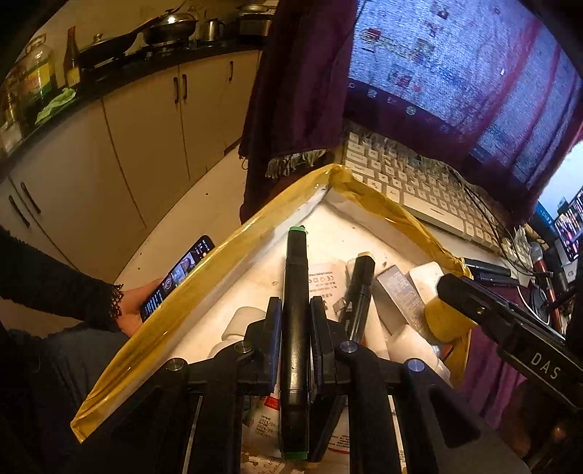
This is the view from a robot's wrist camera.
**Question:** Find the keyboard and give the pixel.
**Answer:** (419, 190)

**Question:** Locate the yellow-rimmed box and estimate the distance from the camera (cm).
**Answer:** (233, 252), 13 centimeters

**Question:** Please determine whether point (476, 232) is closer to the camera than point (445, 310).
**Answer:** no

